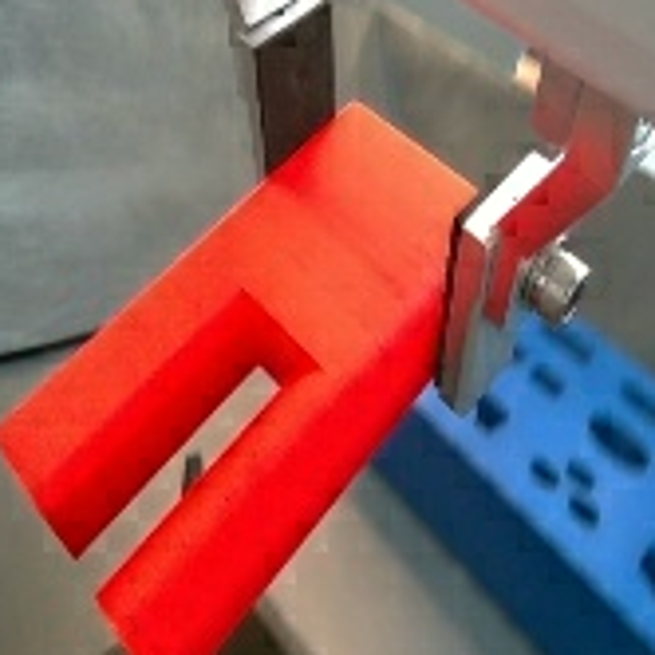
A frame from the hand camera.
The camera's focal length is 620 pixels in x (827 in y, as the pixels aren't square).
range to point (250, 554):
0.103 meters
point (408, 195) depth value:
0.135 meters
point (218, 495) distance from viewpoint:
0.104 meters
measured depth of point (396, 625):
0.309 meters
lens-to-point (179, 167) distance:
0.467 meters
